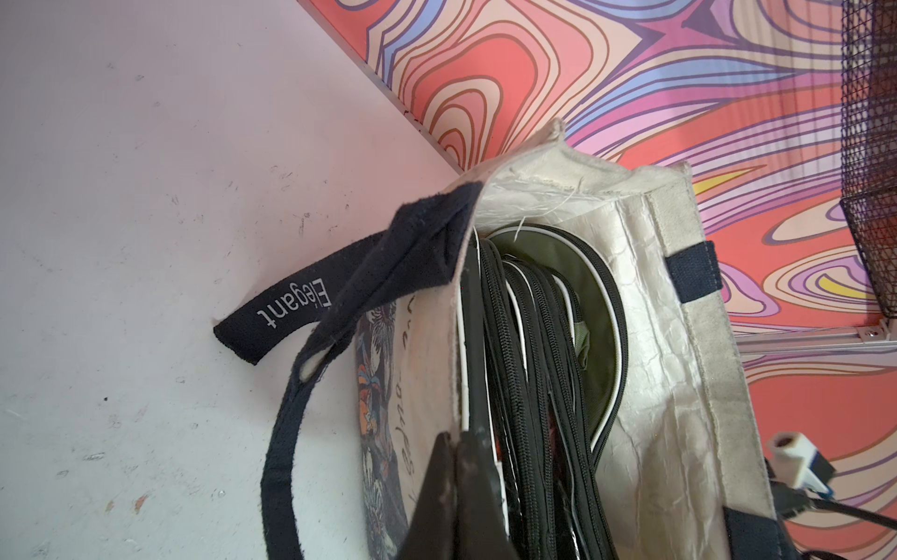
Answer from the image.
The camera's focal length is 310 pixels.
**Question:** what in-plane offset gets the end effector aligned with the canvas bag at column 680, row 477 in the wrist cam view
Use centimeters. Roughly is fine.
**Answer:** 18 right; 15 down

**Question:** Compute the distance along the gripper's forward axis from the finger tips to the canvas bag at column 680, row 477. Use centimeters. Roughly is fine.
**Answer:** 9

